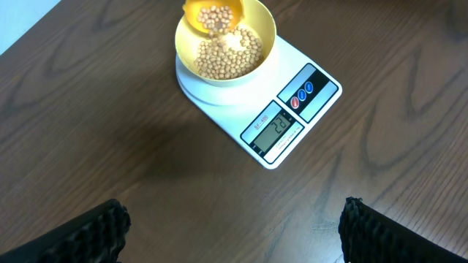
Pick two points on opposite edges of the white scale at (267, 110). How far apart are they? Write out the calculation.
Actual size ≈ 15.0 cm
Edges: (217, 122), (287, 43)
Size in the image = √((287 - 217)² + (122 - 43)²) = 106 px
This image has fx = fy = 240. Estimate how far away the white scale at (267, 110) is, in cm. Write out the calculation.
Depth = focal length · actual size / size in the image = 240 · 15.0 / 106 = 34.0 cm
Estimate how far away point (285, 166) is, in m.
0.313
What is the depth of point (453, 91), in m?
0.318
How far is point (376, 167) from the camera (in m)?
0.302
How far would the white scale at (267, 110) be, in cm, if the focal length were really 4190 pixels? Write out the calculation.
Depth = focal length · actual size / size in the image = 4190 · 15.0 / 106 = 592.9 cm
